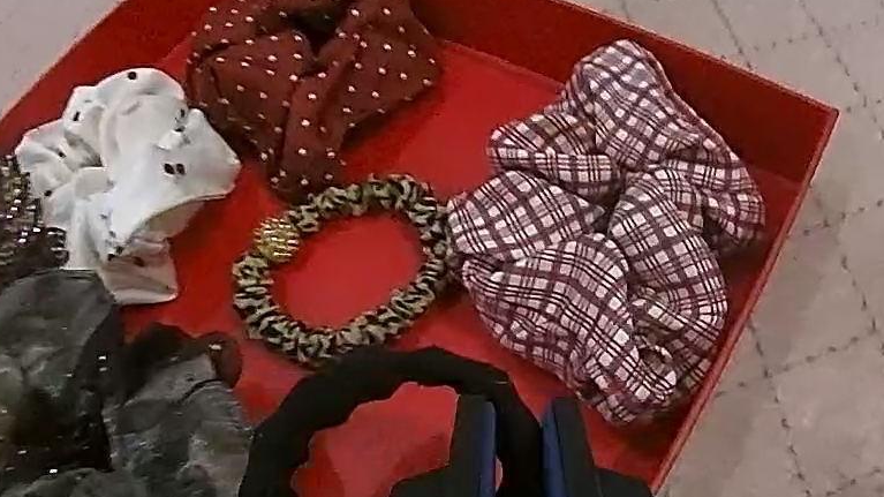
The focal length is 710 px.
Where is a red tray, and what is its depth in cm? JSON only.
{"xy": [508, 40], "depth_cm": 22.2}
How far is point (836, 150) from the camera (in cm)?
20.4
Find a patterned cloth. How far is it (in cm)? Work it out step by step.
Location: (611, 208)
Opposite edges: (512, 124), (711, 358)
Size in pixels = √((711 − 512)² + (358 − 124)²) = 307 px
Physical size ≈ 7.3 cm
Depth = focal length × physical size / size in pixels = 710 × 7.3 / 307 = 16.9 cm
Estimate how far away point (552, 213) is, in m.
0.165
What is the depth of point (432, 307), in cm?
18.3
